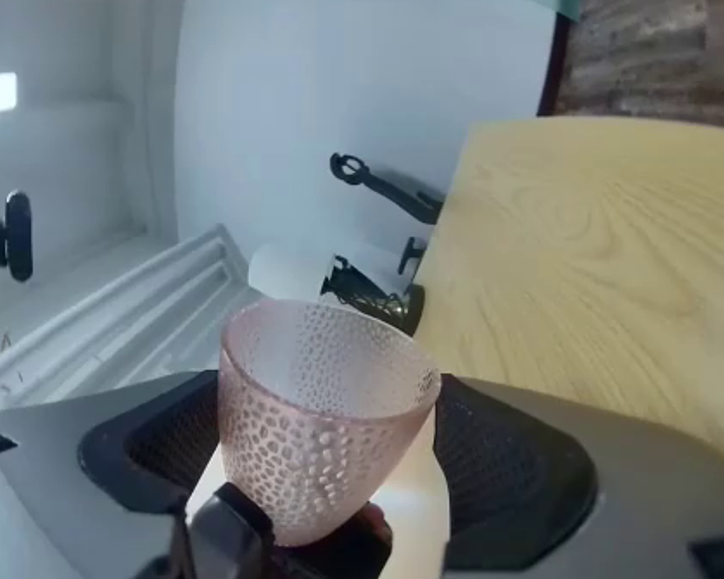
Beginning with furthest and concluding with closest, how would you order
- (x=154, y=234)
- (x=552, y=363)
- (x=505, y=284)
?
1. (x=154, y=234)
2. (x=505, y=284)
3. (x=552, y=363)

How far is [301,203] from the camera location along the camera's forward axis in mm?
1595

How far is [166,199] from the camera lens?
178.1 centimetres

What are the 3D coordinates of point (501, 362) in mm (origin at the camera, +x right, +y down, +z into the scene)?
(128, 68, 233)

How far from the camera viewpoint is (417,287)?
563 millimetres

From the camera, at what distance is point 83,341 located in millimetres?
861

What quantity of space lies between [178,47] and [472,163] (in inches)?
82.24

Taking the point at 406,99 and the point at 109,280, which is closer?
the point at 406,99

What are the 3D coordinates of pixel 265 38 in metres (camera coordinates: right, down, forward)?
(-0.515, -1.451, 1.033)

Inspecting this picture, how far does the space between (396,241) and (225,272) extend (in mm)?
1434

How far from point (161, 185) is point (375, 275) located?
1.967 metres

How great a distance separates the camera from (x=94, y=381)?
96.9 centimetres

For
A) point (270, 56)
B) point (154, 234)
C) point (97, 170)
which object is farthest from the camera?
point (154, 234)

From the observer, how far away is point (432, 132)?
50.15 inches

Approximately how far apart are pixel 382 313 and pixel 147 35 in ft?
8.752

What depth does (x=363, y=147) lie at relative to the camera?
1364mm

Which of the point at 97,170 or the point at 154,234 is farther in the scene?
the point at 154,234

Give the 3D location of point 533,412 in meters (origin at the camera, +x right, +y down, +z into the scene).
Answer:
(0.045, 0.033, 0.062)

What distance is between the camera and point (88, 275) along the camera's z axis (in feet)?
4.695

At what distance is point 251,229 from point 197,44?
1381 mm

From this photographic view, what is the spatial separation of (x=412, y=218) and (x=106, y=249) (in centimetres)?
262.9

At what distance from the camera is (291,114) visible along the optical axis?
129.0 centimetres

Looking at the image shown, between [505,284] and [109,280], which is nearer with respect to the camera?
[505,284]
